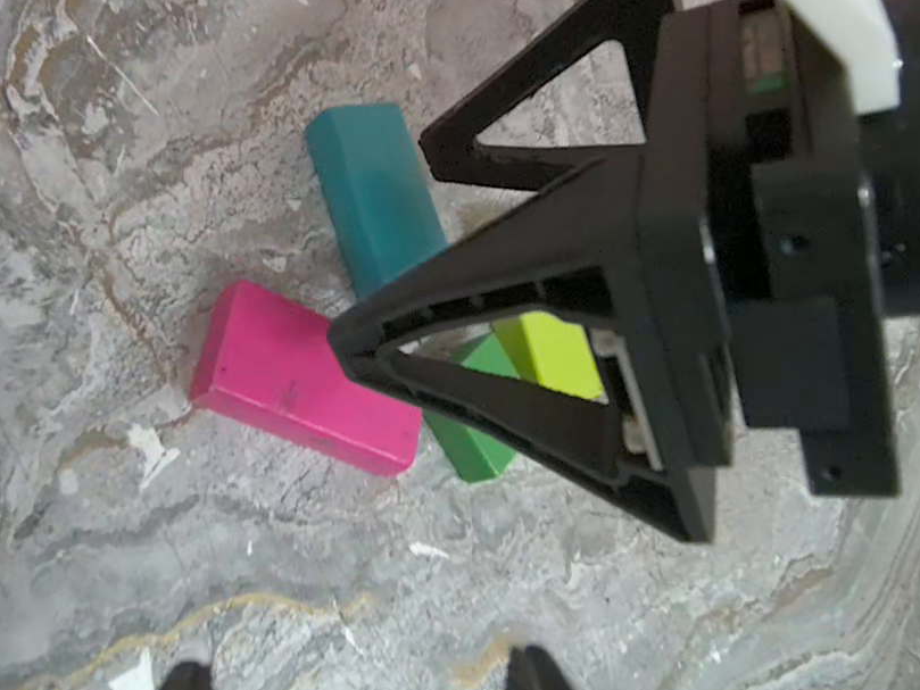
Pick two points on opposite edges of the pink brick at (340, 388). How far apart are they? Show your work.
Real size ≈ 6.0 cm
Edge pixels: (207, 337), (419, 419)
Apparent size = √((419 - 207)² + (419 - 337)²) = 227 px
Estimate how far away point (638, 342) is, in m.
0.120
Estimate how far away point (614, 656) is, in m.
0.235
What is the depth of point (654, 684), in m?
0.240
